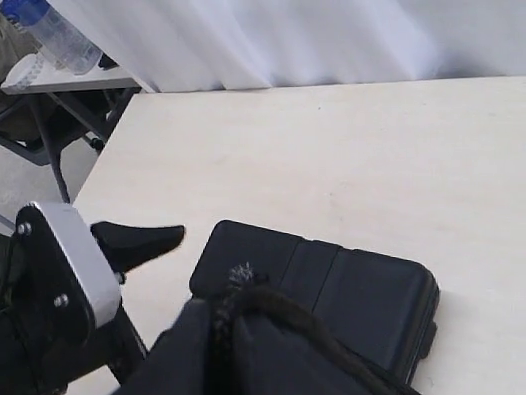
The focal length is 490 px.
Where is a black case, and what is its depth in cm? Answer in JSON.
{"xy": [376, 300], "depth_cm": 38.6}
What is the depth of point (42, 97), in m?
1.46
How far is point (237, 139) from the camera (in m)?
0.66
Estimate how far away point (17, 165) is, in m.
2.92
